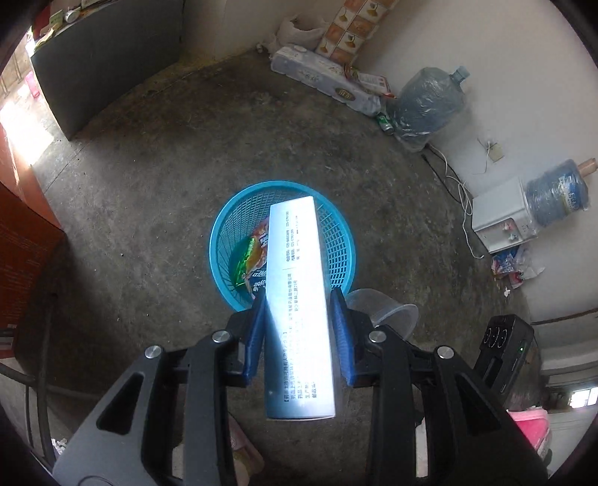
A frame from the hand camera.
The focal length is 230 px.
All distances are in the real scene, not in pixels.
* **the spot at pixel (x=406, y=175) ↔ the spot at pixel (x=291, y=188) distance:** 68.3 centimetres
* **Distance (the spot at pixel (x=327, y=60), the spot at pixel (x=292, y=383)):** 112.5 centimetres
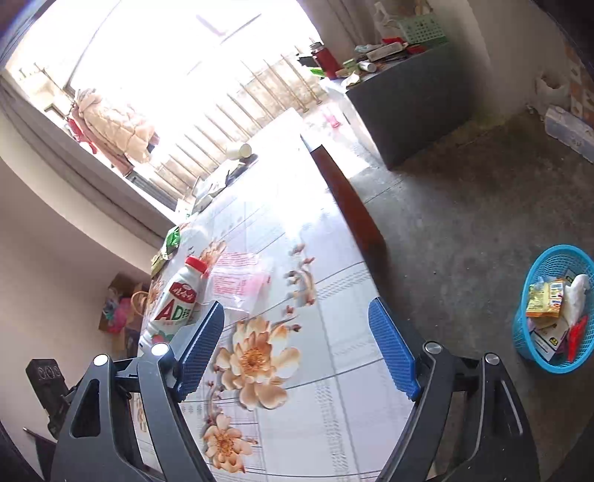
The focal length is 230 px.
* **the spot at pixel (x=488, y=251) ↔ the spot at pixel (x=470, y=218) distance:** 13.4 centimetres
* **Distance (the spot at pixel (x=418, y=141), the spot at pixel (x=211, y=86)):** 180.2 centimetres
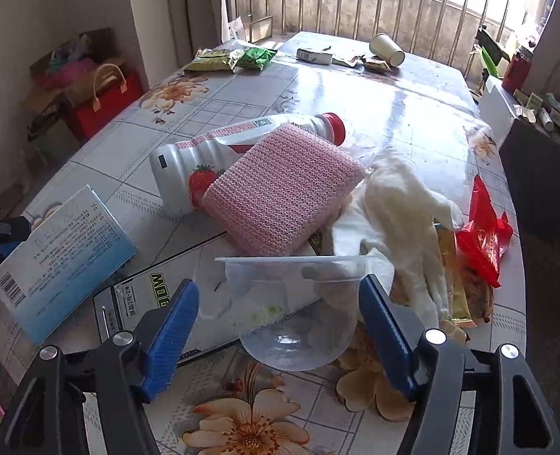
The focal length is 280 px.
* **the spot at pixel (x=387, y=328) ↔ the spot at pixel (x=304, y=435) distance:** 13.4 centimetres
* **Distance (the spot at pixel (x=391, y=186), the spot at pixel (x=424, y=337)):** 14.7 centimetres
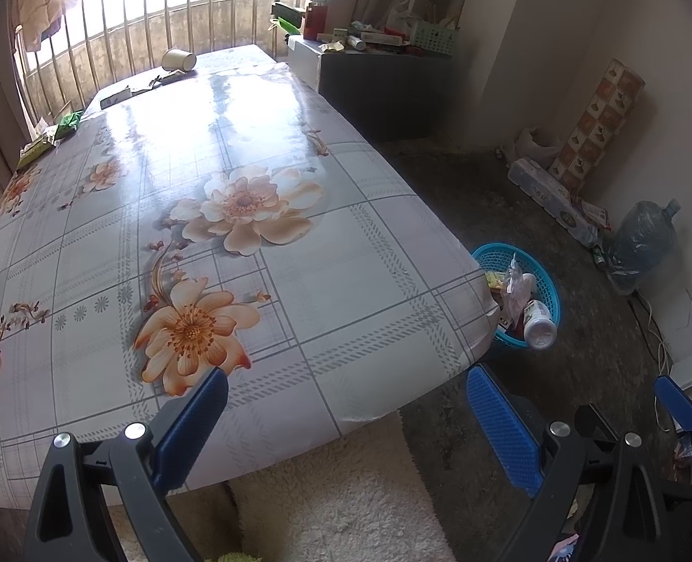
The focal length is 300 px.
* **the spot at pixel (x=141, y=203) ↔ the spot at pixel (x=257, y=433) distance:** 23.6 centimetres
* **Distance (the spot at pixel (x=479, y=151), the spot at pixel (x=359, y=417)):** 147.2 centimetres
